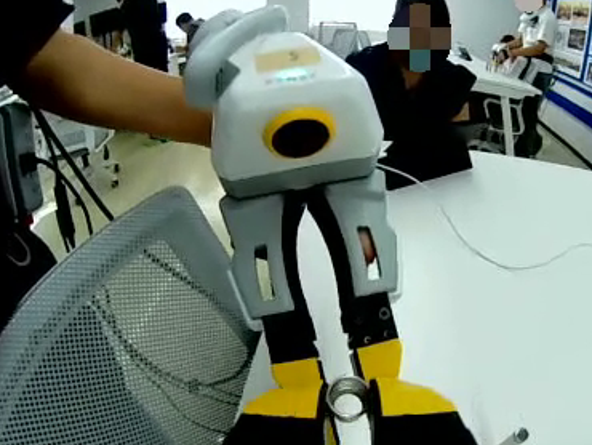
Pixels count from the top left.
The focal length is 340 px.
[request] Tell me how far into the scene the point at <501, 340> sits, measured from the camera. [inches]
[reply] Somewhere near 11.5 inches.
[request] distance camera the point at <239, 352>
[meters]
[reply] About 0.332 meters from the camera.
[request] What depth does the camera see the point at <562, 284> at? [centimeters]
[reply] 34.1 centimeters from the camera.
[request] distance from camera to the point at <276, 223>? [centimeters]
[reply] Roughly 16.4 centimeters from the viewpoint.
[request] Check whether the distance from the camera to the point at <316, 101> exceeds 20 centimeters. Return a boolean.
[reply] false
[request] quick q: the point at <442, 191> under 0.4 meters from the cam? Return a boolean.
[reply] false
